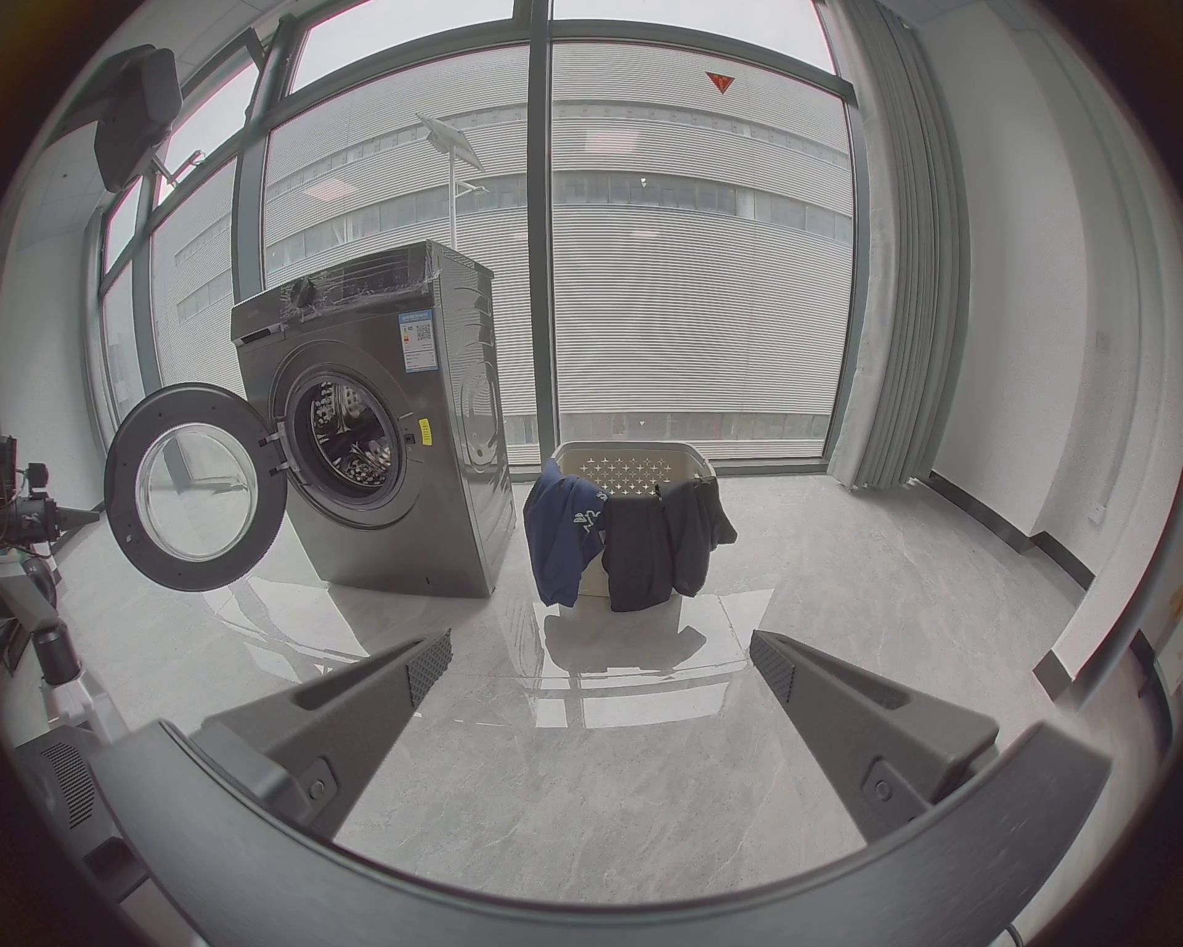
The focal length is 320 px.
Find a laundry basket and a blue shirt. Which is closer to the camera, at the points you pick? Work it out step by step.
Laundry basket: at (636, 467), depth ≈ 91.1 cm
Blue shirt: at (561, 530), depth ≈ 66.2 cm
Comparison: 66.2 < 91.1
Closer to the camera: blue shirt
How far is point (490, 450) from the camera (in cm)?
84.1
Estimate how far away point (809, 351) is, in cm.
130.7
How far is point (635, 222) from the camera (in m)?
1.054
